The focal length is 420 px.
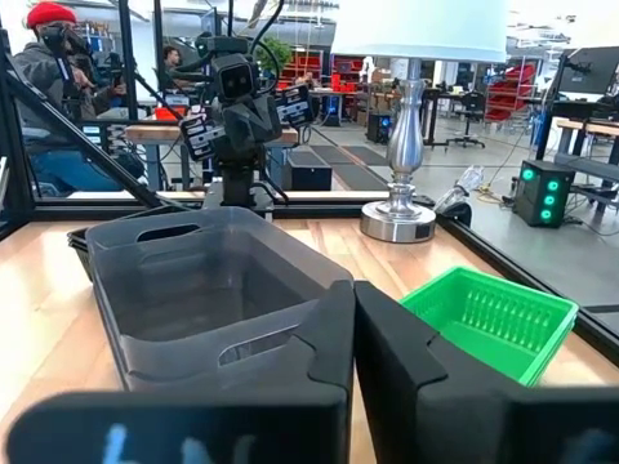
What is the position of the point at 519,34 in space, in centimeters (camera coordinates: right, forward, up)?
(234.8, 459.0, 221.8)

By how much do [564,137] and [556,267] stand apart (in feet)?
4.621

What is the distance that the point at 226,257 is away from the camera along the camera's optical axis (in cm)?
40.0

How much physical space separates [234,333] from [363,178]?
12.591 ft

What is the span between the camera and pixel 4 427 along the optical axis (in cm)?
29.3

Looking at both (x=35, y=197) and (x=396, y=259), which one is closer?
(x=396, y=259)

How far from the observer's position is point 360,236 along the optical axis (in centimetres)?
70.6

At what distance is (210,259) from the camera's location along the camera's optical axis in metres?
0.394

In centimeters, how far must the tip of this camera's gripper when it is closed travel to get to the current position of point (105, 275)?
29.5

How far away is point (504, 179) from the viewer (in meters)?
4.470

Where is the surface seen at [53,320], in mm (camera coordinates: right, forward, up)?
(-259, 427, -90)

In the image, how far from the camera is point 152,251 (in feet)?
1.189

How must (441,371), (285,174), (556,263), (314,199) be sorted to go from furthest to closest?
(556,263), (285,174), (314,199), (441,371)

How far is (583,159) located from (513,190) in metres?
0.810

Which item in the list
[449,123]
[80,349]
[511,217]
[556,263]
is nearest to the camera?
[80,349]

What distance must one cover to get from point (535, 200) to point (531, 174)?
0.222 m

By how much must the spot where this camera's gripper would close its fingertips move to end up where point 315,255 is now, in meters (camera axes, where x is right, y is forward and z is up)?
(-0.009, 0.206, 0.001)

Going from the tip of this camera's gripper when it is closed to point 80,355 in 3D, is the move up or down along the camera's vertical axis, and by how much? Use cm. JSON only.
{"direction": "down", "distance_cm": 9.0}

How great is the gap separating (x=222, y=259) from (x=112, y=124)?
140.1 cm

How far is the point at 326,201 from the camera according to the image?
0.832 meters

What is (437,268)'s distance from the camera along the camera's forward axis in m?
0.586

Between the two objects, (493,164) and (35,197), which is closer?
(35,197)

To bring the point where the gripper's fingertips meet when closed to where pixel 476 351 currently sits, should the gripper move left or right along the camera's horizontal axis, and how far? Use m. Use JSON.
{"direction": "right", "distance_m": 0.143}

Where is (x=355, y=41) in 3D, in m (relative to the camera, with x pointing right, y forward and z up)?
(0.063, 0.571, 0.261)

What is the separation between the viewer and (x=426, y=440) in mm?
61

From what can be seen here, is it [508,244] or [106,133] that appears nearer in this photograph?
[106,133]

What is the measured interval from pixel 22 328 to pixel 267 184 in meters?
0.469
